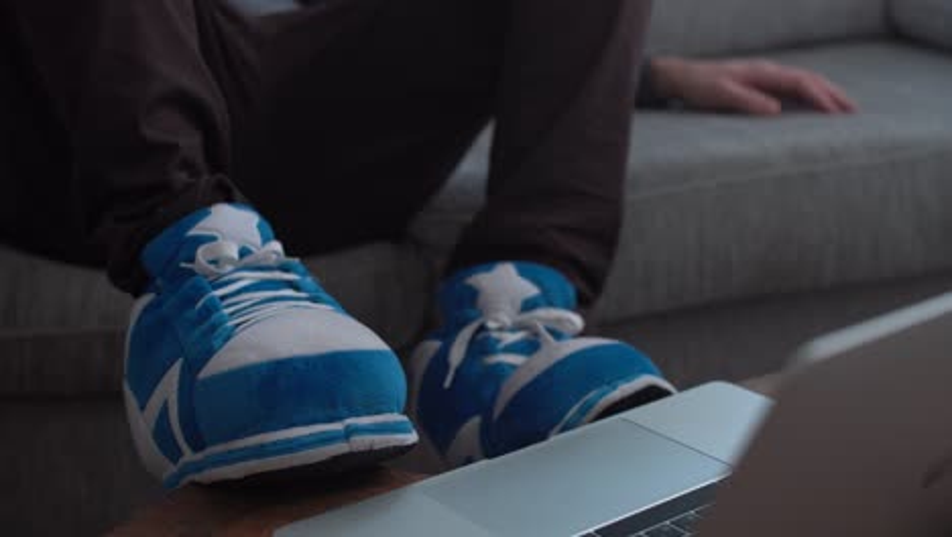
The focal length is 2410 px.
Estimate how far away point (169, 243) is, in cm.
159.0
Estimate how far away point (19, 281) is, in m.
1.962
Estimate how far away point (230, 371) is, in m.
1.485
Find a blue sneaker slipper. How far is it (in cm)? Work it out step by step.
Location: (253, 363)
Opposite edges: (143, 263), (375, 460)
Span in pixels = √((375 - 143)² + (460 - 263)²) = 304 px
Real span ≈ 19.0 cm
Distance = focal length · real span / span in pixels = 2410 · 19.0 / 304 = 150.6 cm
